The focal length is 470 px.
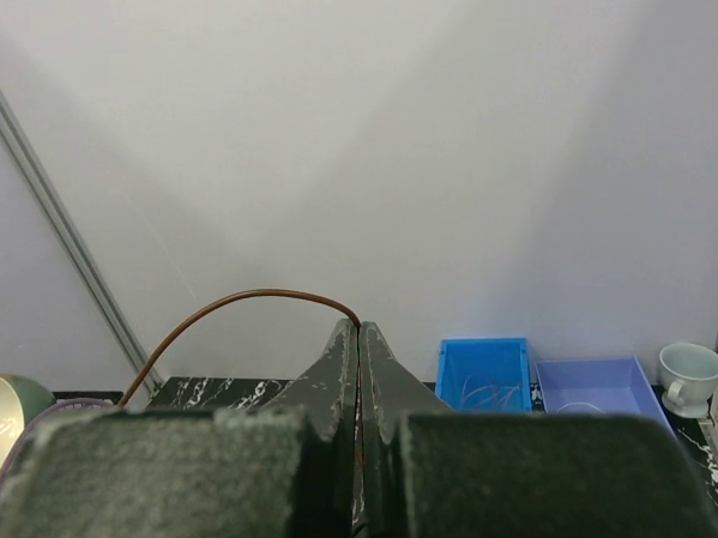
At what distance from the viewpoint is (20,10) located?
74.2 cm

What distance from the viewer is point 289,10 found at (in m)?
0.648

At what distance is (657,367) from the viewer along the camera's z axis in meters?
0.808

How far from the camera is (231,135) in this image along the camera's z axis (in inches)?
30.34

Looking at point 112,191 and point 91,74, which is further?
point 112,191

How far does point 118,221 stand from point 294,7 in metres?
0.549

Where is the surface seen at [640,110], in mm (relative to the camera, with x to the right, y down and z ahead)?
(370, -208, 608)

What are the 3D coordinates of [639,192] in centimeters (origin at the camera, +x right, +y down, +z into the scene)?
(40.1, -11.0, 66.1)

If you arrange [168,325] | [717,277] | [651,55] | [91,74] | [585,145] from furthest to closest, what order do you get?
[168,325] → [91,74] → [717,277] → [585,145] → [651,55]

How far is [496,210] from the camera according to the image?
2.388 feet

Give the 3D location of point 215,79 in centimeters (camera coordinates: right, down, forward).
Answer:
(-22.3, -29.4, 72.6)

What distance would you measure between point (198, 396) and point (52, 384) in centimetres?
29.0

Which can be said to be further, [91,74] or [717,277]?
[91,74]

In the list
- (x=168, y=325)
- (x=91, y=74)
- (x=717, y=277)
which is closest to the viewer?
(x=717, y=277)

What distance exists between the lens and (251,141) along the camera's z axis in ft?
2.520

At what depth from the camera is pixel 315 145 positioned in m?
0.744

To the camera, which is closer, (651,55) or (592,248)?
(651,55)

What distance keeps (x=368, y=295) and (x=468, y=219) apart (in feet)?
0.786

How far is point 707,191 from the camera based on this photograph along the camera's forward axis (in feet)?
2.093

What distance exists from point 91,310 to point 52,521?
114.8 centimetres

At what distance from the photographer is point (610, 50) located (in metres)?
0.582

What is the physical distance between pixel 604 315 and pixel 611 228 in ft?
0.541

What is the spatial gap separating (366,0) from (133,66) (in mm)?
393
